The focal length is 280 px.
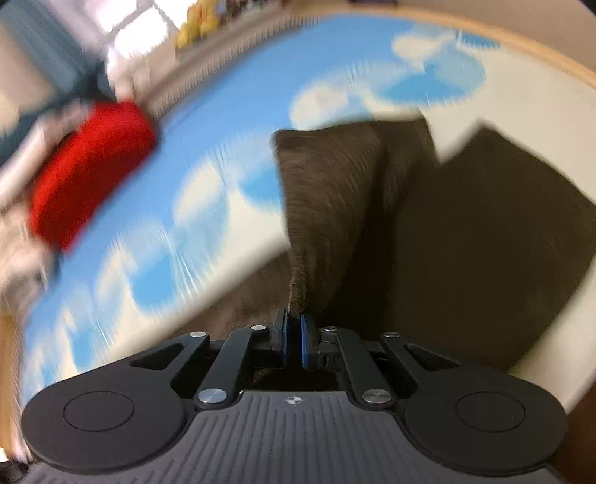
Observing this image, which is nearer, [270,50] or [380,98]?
[380,98]

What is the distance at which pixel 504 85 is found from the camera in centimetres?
32.7

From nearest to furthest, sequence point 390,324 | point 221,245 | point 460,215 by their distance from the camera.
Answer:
1. point 390,324
2. point 460,215
3. point 221,245

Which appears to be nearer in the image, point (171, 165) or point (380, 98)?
point (380, 98)

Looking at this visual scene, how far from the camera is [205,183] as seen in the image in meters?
0.545

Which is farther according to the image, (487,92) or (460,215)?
(487,92)

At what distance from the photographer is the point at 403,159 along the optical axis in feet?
0.925

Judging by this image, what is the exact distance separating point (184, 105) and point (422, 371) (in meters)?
1.158

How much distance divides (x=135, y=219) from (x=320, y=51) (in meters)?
0.697

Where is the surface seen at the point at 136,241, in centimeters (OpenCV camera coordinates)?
(-36.7, -2.0, 57.2)

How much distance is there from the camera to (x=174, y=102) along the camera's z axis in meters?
1.042

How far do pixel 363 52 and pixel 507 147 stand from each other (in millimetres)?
480

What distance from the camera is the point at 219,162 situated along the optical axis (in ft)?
1.844

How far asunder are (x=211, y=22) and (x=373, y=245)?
1467 mm

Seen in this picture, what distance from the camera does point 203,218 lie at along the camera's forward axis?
48.7 cm

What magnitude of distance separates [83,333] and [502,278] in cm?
79.8

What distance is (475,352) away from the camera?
203 millimetres

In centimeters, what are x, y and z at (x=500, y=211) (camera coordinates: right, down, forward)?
(22.9, -4.3, 24.8)

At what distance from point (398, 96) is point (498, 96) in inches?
7.46

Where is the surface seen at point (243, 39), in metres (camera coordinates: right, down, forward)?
(-0.250, -1.006, 1.037)

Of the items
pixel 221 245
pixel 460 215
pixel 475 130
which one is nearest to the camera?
pixel 460 215

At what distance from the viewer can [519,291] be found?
0.679 feet

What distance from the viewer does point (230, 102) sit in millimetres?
727
